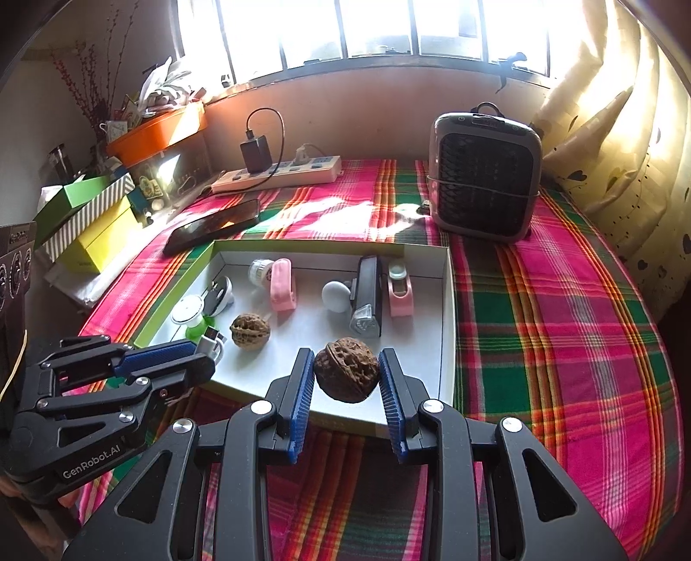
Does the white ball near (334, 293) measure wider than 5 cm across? no
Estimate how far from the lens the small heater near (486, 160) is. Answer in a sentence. The small heater near (486, 160) sits about 20.2 cm away.
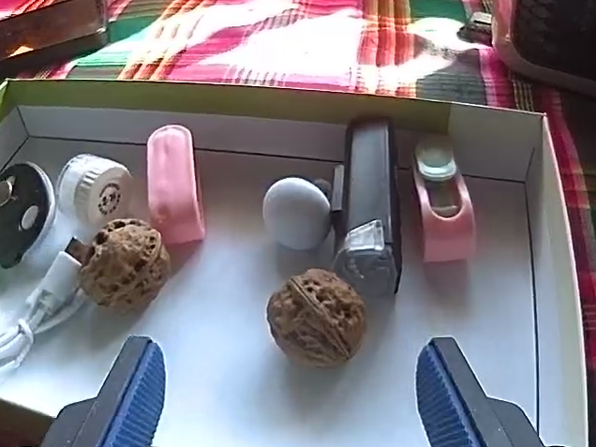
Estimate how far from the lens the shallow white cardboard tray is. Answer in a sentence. The shallow white cardboard tray sits about 16.6 cm away.
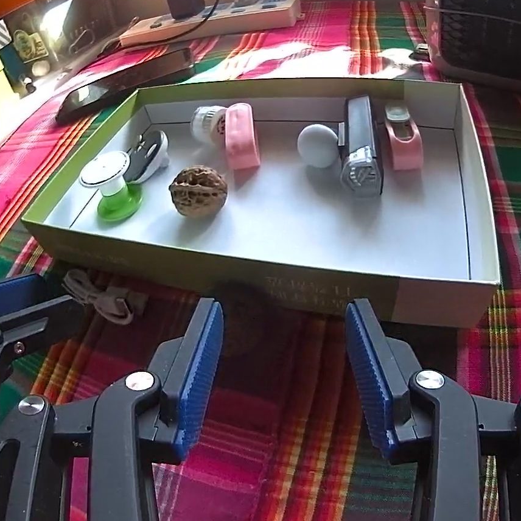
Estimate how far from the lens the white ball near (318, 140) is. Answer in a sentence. The white ball near (318, 140) sits about 21.1 cm away.
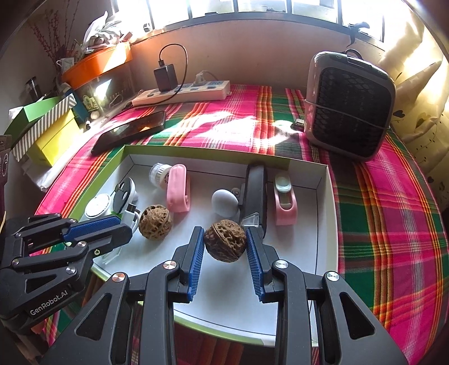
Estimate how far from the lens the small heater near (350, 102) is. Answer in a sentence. The small heater near (350, 102) sits about 13.8 cm away.
